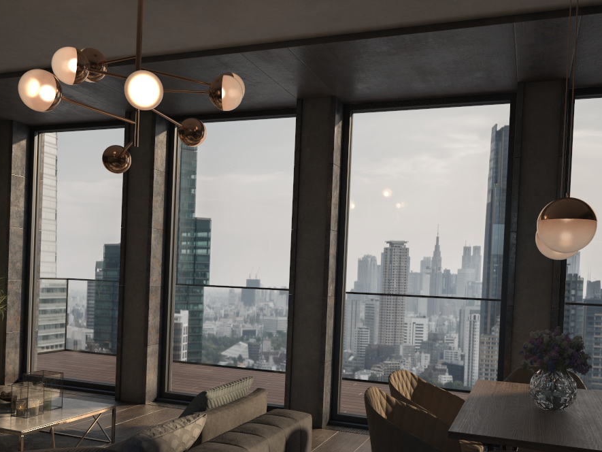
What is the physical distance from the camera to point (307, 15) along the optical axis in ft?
13.3

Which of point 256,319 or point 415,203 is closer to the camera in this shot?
point 415,203

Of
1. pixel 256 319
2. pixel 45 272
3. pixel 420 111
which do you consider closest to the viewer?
pixel 420 111

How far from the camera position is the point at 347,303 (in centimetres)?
564

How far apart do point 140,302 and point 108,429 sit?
152cm

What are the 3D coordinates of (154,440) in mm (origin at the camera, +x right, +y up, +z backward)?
(-569, -825, -2248)

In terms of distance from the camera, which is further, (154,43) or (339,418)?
(339,418)

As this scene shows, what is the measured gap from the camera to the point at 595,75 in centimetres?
480

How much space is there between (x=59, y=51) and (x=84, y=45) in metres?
1.63

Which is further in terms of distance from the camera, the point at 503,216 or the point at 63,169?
the point at 63,169

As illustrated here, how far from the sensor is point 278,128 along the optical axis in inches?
239

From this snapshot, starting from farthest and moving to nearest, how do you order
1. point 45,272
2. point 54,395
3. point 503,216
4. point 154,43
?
point 45,272 → point 503,216 → point 154,43 → point 54,395

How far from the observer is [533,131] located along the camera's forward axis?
4951mm

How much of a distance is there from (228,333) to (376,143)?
238 cm

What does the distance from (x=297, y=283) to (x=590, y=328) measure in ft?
8.24

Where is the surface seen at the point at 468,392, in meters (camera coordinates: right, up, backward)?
(1.47, -1.46, -5.16)

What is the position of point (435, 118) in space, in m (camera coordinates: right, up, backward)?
(1.20, 0.95, -5.51)

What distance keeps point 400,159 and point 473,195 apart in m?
0.74

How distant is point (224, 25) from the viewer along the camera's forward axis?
4.26 meters

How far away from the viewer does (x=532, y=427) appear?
2.47 m

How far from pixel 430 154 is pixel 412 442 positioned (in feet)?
11.3

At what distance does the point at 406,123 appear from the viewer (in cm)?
561

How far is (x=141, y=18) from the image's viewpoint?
349 centimetres
